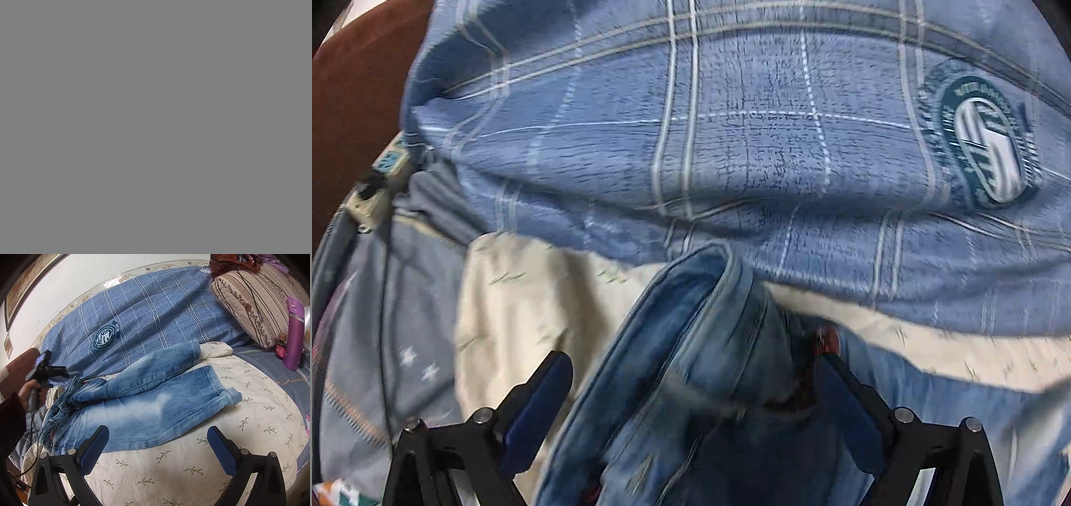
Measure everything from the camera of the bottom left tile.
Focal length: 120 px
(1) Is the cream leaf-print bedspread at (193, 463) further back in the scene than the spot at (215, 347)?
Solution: No.
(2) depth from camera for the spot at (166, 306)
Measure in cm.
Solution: 38.4 cm.
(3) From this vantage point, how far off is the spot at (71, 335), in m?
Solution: 0.443 m.
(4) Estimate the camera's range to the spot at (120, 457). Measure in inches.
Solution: 7.0 in.
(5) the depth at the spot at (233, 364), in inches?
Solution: 10.4 in.
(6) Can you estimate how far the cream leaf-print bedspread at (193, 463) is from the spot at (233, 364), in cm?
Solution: 26.4 cm.
